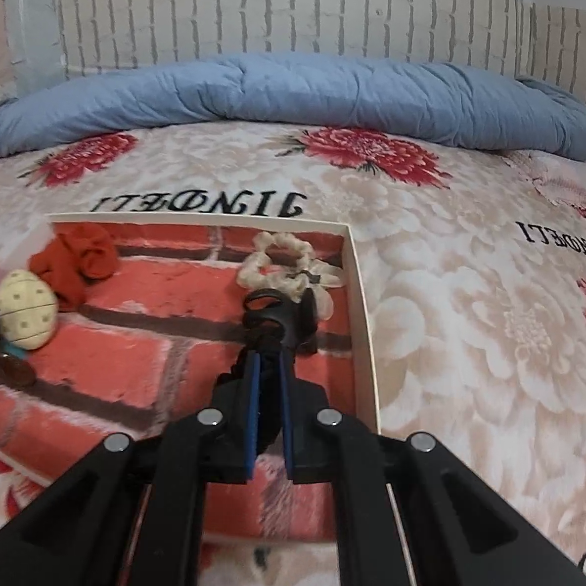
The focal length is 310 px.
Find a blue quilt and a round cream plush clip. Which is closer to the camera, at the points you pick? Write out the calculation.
Blue quilt: at (449, 104), depth: about 50.2 cm
Round cream plush clip: at (314, 274), depth: about 23.2 cm
Depths: 23.2 < 50.2
Closer to the camera: round cream plush clip
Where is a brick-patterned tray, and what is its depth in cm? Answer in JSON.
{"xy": [138, 359], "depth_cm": 19.5}
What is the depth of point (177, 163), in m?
0.439
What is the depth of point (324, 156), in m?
0.450
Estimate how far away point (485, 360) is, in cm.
18.4
